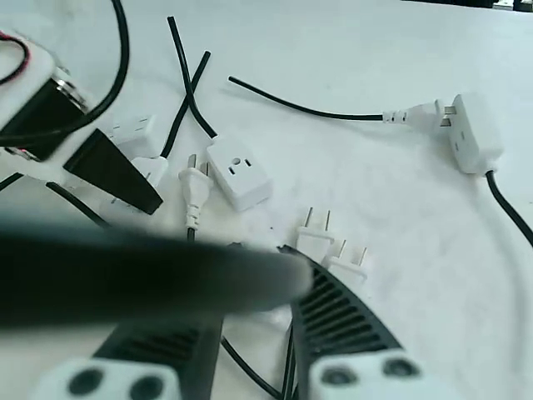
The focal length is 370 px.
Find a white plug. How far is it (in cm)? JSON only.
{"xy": [243, 179], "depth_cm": 23.6}
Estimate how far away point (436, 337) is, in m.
0.198
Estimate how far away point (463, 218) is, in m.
0.235
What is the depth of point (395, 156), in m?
0.264
